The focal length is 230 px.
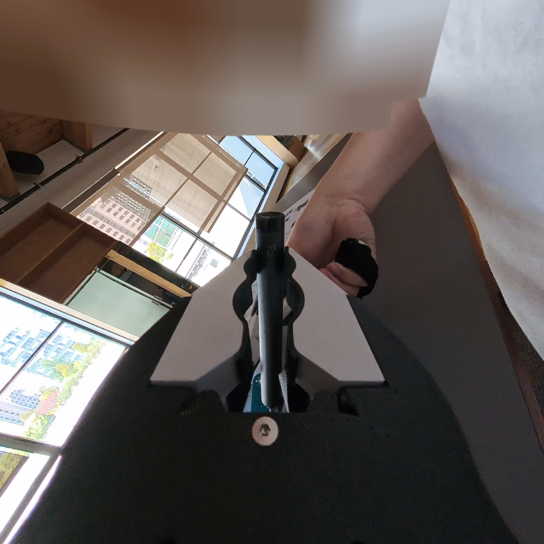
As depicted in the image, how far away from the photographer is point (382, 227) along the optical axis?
14.44 inches

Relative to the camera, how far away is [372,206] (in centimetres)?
23.0

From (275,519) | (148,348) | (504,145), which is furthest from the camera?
(504,145)

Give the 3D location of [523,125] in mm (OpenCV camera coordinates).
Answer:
(94, -55, 85)

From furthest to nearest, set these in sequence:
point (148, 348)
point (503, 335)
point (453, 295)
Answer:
point (453, 295) → point (503, 335) → point (148, 348)

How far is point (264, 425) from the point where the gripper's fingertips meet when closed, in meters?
0.11

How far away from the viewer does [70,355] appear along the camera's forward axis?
2.78 metres

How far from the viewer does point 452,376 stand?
0.19 metres

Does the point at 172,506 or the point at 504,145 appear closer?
the point at 172,506

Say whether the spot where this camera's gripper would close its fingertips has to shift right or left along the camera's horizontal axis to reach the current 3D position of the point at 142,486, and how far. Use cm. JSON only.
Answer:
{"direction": "left", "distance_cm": 2.4}

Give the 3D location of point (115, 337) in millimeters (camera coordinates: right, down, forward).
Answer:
(-2066, 863, 3017)

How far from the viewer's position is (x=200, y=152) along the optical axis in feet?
16.29

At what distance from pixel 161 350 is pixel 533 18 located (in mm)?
155

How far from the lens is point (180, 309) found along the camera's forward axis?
89mm

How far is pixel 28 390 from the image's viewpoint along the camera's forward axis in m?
2.48

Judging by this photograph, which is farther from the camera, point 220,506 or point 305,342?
point 305,342

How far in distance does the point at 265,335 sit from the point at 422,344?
6.70 inches

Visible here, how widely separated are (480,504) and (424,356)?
0.21m

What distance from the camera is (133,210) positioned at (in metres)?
3.68

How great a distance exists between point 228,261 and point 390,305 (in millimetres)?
4497

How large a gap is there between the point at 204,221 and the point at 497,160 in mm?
4685

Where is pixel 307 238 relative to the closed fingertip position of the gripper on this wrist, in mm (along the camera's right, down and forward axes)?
(34, -17, 59)

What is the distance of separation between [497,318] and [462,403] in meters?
0.07

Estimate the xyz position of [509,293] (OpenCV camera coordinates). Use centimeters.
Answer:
(17.9, 1.7, 17.2)

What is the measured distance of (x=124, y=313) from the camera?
9.143 ft

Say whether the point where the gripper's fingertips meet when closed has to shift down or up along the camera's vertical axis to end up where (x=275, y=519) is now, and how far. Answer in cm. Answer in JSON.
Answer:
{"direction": "down", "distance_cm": 5.7}

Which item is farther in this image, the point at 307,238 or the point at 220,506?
the point at 307,238
